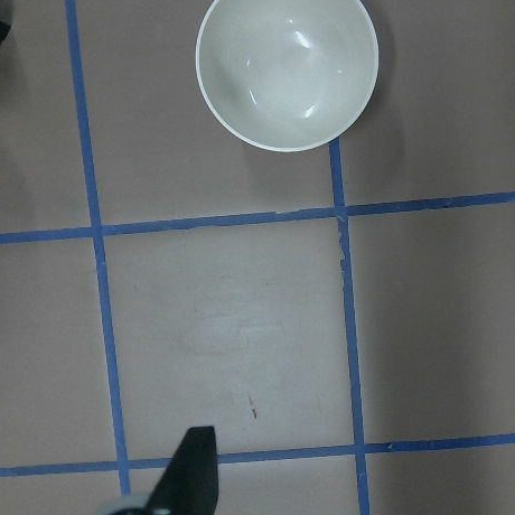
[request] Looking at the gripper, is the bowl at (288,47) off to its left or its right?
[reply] left
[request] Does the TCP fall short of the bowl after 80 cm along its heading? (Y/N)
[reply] N
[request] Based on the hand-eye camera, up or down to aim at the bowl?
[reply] up
